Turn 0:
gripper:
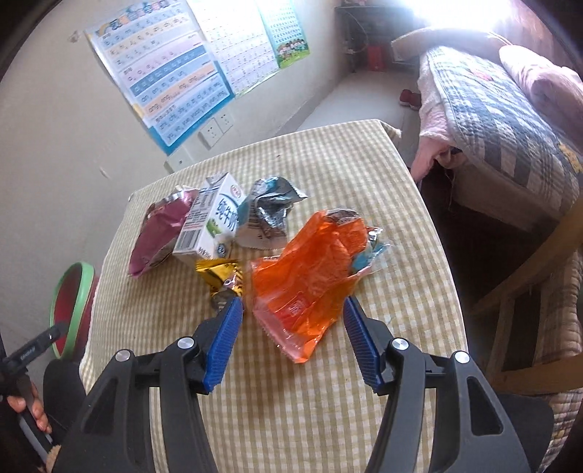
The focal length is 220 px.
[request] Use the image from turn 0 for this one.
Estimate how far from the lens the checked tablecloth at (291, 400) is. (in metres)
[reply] Around 0.152 metres.
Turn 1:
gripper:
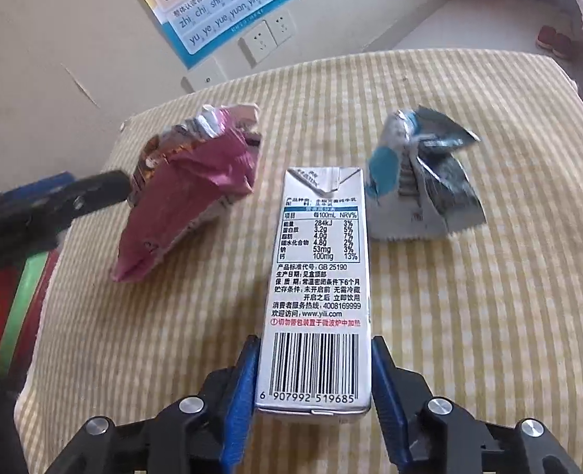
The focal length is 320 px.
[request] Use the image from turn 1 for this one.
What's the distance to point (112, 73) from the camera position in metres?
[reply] Around 0.481 metres.
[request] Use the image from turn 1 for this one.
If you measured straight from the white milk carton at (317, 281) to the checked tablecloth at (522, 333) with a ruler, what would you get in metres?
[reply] Around 0.109 metres.
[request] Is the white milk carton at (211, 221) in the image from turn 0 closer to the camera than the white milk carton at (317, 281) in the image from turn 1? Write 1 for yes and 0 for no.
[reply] 0
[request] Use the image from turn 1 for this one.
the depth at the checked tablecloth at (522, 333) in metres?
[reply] Around 0.122 metres.
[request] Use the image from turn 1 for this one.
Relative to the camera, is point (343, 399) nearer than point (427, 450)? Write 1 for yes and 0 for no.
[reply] 0
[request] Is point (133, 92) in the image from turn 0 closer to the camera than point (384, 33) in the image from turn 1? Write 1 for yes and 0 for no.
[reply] 1
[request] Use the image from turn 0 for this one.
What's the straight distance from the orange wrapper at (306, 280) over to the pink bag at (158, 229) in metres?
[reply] Around 0.197 metres.
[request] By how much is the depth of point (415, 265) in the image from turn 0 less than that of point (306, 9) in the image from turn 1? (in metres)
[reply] 0.547 metres.
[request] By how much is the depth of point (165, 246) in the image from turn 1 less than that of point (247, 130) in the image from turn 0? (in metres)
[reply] 0.669 metres.
